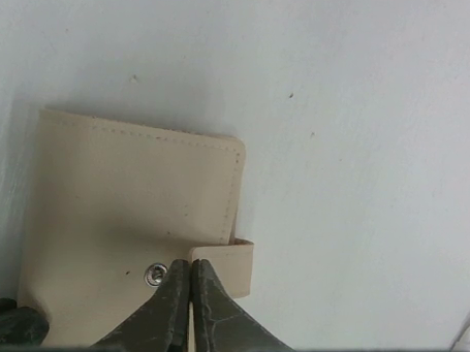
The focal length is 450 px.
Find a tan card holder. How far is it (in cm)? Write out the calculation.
Position in the image: (134, 195)
Edge pixels: (25, 225), (253, 248)
Span in the image = sqrt((253 - 25)^2 + (248 - 225)^2) = 229 px
Physical span: about 8.4 cm
Depth = focal length * physical span / span in the image = 450 * 8.4 / 229 = 16.5 cm
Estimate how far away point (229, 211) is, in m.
0.166
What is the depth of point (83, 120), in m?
0.139
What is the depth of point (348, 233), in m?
0.220
